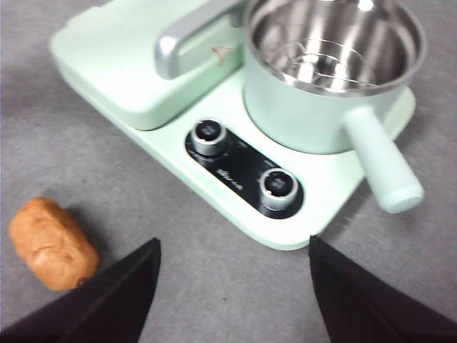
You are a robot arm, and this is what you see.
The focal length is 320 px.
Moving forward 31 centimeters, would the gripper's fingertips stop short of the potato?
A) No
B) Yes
A)
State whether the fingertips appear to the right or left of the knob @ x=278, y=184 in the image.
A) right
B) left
B)
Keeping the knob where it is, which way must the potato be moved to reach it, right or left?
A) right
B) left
A)
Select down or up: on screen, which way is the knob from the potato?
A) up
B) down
A)
